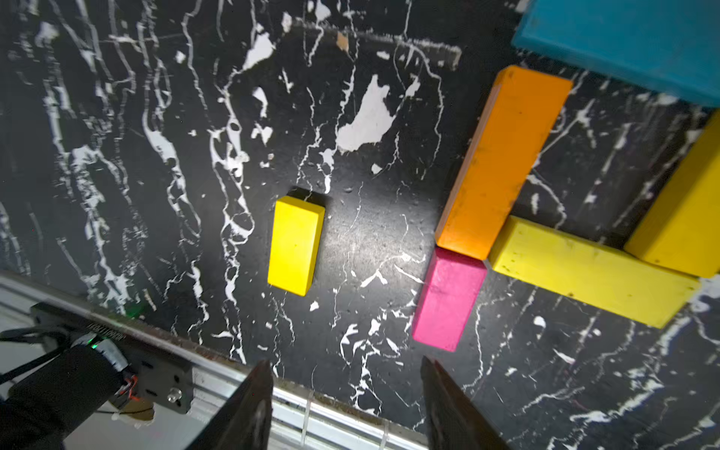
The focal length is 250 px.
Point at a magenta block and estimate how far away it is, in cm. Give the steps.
Location: (456, 272)
Edges: (433, 346), (462, 255)
Apparent size = sqrt((462 - 433)**2 + (346 - 255)**2) = 96 px
True size ~ 6.2 cm
Distance = focal length * true size / apparent size = 250 * 6.2 / 96 = 16.1 cm
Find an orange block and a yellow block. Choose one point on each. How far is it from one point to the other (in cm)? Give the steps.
Orange block: pixel (528, 94), depth ~ 11.6 cm
Yellow block: pixel (591, 272), depth ~ 13.3 cm
Offset across the image ~ 9.1 cm
Depth offset = 13.3 - 11.6 = 1.7 cm
Distance = sqrt(offset across the image**2 + depth offset**2) = sqrt(9.1**2 + 1.7**2) = 9.3 cm
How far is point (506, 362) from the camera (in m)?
0.178
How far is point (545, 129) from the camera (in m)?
0.119
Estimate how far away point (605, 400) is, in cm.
17.0
